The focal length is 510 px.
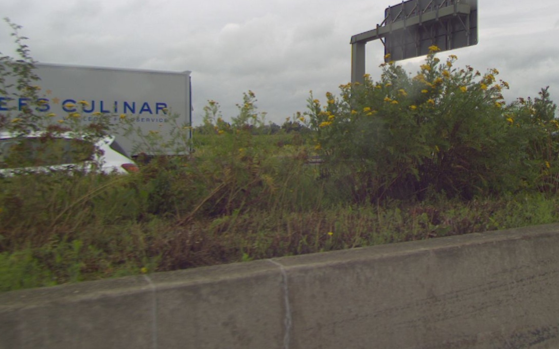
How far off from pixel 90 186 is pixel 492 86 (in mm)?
3558

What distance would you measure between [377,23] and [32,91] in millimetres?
25407

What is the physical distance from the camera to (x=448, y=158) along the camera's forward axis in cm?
480

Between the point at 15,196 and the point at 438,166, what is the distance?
348 cm

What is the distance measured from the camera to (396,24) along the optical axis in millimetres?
24875

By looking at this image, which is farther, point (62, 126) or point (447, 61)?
point (447, 61)

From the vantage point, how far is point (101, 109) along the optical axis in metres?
3.36

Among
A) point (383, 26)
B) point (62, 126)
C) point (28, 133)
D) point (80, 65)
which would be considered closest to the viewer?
point (28, 133)

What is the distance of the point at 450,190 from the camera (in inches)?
188

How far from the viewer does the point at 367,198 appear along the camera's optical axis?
4021 millimetres

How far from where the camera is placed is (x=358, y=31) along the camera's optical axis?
28.0m

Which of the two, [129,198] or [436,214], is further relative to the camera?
[129,198]

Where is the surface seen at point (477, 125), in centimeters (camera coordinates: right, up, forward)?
(185, 44, 459)

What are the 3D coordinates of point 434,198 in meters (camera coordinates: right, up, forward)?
(1.40, -0.21, 4.53)

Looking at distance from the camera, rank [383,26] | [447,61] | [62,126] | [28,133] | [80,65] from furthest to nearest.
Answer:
[383,26], [80,65], [447,61], [62,126], [28,133]

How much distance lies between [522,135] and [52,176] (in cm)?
388

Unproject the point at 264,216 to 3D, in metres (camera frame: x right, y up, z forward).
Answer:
(-0.10, -0.28, 3.57)

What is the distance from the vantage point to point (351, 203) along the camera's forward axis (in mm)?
4078

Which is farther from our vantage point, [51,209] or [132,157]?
[132,157]

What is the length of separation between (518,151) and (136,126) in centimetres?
365

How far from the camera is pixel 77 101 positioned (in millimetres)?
3834

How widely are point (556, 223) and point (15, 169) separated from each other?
3313 millimetres

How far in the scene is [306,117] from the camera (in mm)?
4477
